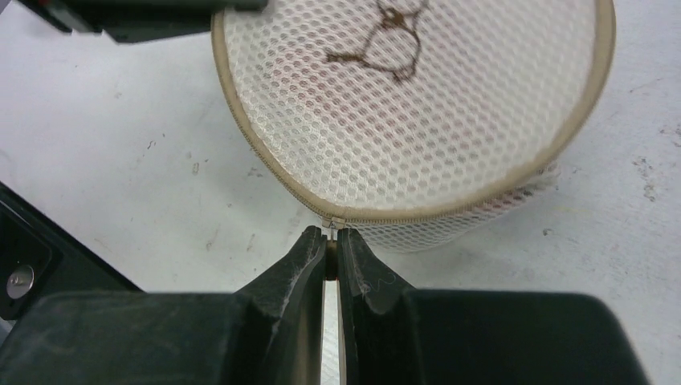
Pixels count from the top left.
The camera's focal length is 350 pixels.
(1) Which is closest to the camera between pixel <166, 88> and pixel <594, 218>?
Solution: pixel <594, 218>
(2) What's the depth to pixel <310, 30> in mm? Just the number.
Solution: 149
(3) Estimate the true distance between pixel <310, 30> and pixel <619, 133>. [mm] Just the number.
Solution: 214
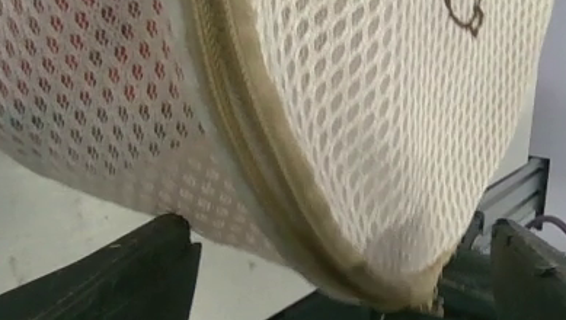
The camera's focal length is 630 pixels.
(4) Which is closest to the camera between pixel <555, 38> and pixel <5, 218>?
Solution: pixel <5, 218>
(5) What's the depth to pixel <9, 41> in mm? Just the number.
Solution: 133
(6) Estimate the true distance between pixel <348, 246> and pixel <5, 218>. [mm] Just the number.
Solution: 146
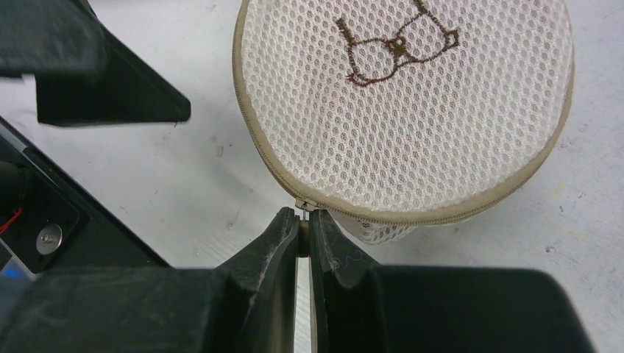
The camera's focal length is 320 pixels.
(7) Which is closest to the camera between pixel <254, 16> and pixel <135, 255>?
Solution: pixel <254, 16>
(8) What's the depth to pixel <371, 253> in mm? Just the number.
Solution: 247
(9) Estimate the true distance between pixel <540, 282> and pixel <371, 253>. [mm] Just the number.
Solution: 221
